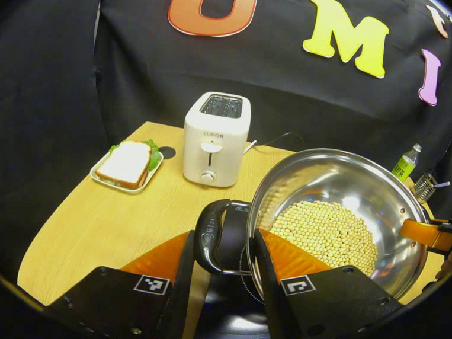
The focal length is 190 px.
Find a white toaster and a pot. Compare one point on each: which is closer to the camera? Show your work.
White toaster: at (217, 118), depth ≈ 33.2 cm
Pot: at (330, 176), depth ≈ 23.8 cm
Comparison: 23.8 < 33.2
Closer: pot
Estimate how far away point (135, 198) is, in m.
0.312
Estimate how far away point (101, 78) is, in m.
0.513
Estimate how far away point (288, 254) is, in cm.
9.7
